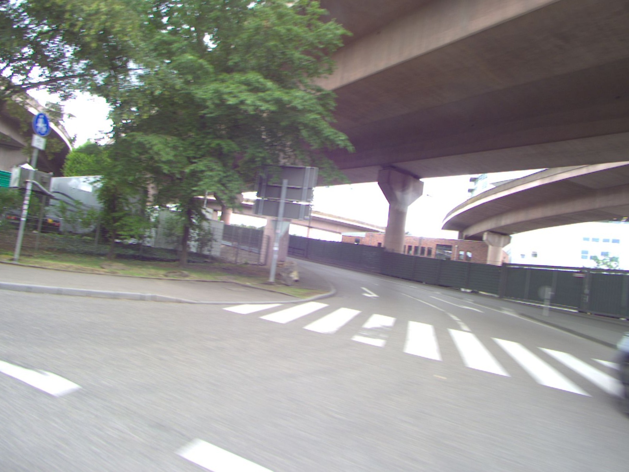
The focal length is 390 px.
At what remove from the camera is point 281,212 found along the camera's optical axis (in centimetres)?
1460

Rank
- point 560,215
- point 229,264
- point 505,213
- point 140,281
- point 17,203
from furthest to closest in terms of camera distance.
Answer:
point 505,213 > point 560,215 > point 229,264 > point 17,203 > point 140,281

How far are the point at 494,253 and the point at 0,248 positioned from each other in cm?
6318

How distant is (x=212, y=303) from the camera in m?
8.80

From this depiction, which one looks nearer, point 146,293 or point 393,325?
point 146,293

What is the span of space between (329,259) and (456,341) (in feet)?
115

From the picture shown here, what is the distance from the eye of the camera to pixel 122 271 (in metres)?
11.4

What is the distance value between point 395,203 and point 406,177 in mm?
2604

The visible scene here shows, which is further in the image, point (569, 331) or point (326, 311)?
point (569, 331)

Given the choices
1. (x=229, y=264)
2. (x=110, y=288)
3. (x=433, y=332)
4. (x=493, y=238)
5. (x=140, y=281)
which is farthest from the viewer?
(x=493, y=238)

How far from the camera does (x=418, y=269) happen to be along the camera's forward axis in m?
34.1

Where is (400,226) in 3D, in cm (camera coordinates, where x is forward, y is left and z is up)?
(3775, -819, 82)

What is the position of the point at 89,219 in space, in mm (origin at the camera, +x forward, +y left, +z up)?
(18792, 11259, 814)

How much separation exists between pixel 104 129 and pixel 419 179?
31.8 metres

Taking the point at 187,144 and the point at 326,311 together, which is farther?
the point at 187,144

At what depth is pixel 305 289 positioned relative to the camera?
14.6 meters

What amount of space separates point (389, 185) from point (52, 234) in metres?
27.8

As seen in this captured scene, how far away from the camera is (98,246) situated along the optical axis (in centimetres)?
1857

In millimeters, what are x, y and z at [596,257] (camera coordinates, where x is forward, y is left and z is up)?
(79393, -55132, -4117)

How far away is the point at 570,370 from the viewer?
713cm

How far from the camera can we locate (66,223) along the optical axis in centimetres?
1766

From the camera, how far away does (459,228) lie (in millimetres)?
78656

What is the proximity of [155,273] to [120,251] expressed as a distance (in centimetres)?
836
